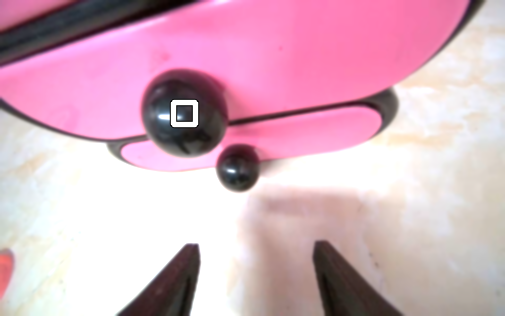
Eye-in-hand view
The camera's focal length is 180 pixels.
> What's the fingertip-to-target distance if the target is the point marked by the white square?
Distance from the fingertips to the point marked by the white square: 0.076 m.
